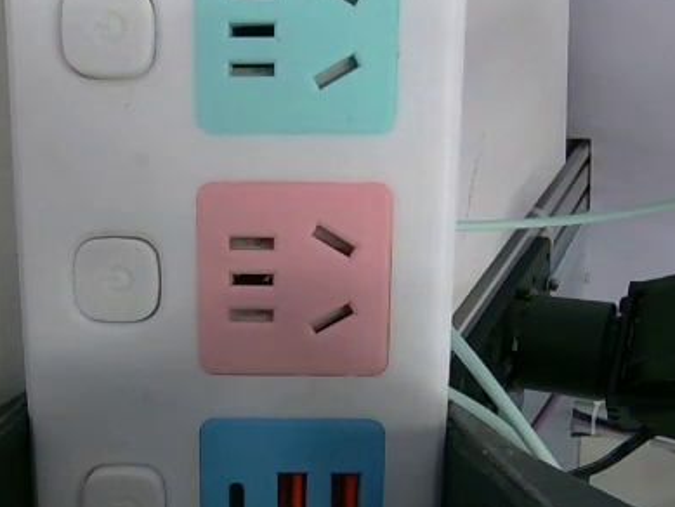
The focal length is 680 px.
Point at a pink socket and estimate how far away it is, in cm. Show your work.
Location: (294, 276)
Endpoints: (292, 374), (295, 183)
Apparent size = sqrt((295 - 292)**2 + (374 - 183)**2) = 191 px
Real size ~ 3.2 cm
Depth = focal length * real size / apparent size = 680 * 3.2 / 191 = 11.4 cm
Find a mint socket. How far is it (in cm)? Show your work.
Location: (295, 25)
Endpoints: (195, 26), (398, 26)
Apparent size = 398 - 195 = 203 px
Real size ~ 3.2 cm
Depth = focal length * real size / apparent size = 680 * 3.2 / 203 = 10.7 cm
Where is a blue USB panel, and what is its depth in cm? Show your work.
Location: (292, 502)
Endpoints: (202, 504), (382, 504)
Apparent size = 382 - 202 = 180 px
Real size ~ 3.2 cm
Depth = focal length * real size / apparent size = 680 * 3.2 / 180 = 12.1 cm
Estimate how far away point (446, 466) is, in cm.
13.2
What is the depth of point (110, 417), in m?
0.119
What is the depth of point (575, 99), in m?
0.624
